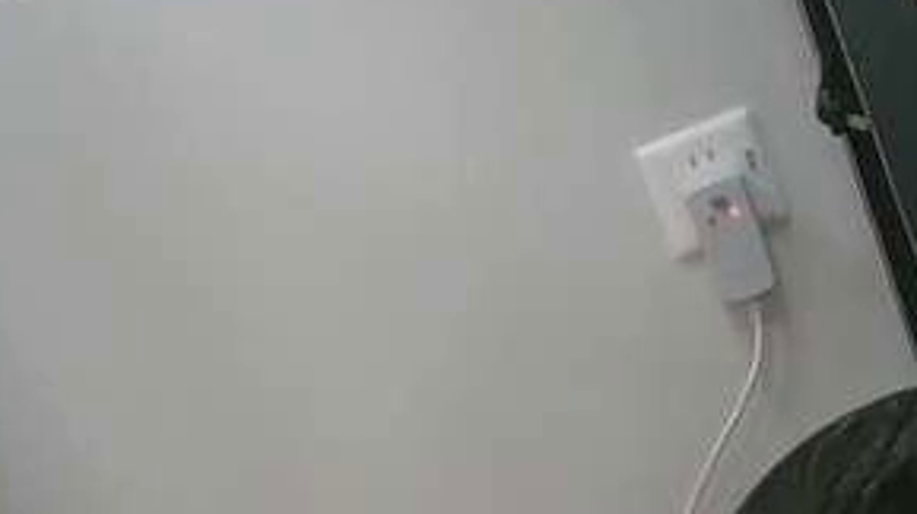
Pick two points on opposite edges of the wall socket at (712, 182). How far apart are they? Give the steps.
Real size: about 8.4 cm
Opposite edges: (655, 205), (767, 161)
Apparent size = sqrt((767 - 655)^2 + (205 - 161)^2) = 120 px
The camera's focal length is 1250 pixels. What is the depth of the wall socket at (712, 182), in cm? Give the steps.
Depth = focal length * real size / apparent size = 1250 * 8.4 / 120 = 87.5 cm
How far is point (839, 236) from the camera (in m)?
0.89
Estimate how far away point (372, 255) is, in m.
0.89
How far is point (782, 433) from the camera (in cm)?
94.2
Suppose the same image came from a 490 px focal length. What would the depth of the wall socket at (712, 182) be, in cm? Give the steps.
Depth = focal length * real size / apparent size = 490 * 8.4 / 120 = 34.3 cm
